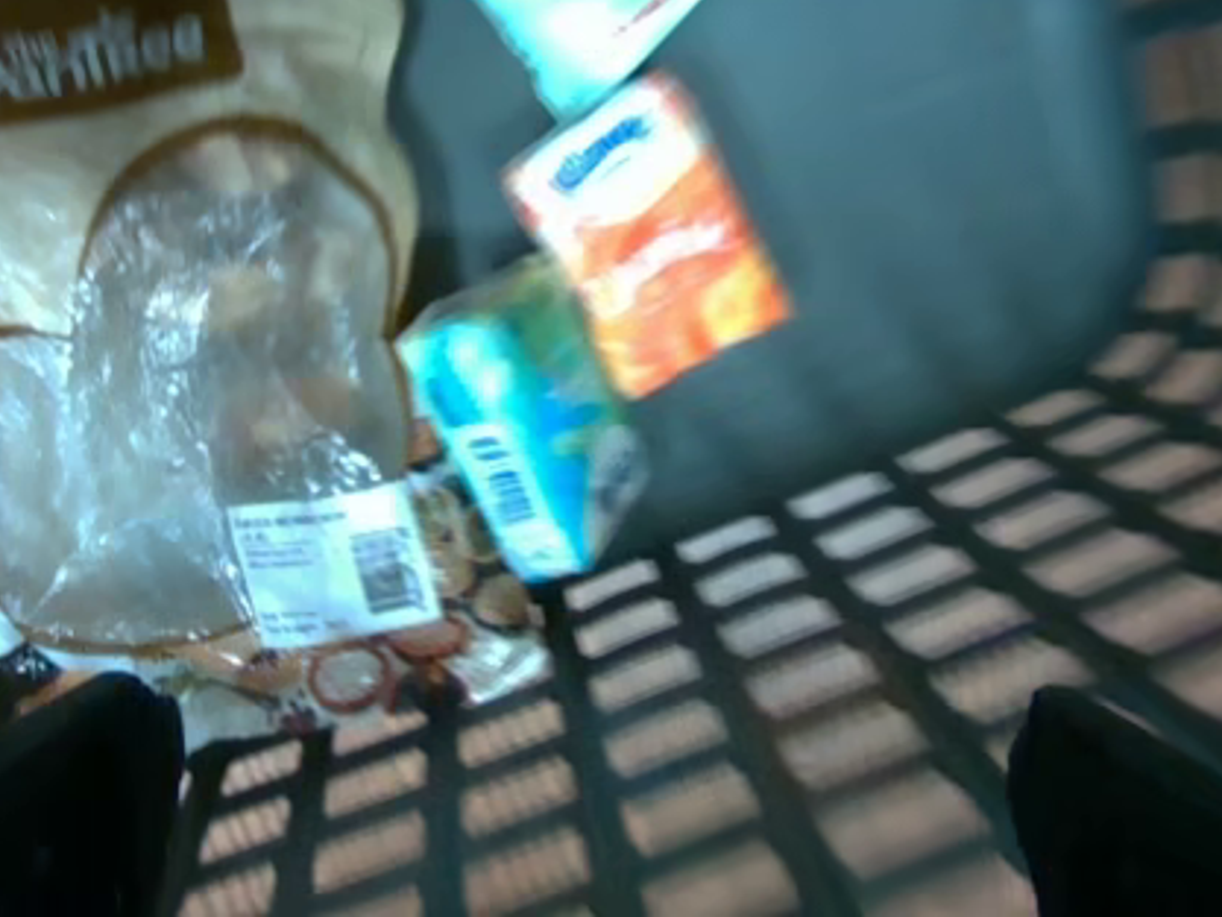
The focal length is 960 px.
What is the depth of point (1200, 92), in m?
0.255
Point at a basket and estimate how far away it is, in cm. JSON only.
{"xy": [1106, 452], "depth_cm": 25.6}
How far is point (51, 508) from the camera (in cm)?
22.9
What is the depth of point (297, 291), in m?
0.230
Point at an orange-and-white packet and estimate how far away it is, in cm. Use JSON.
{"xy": [625, 197], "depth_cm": 25.3}
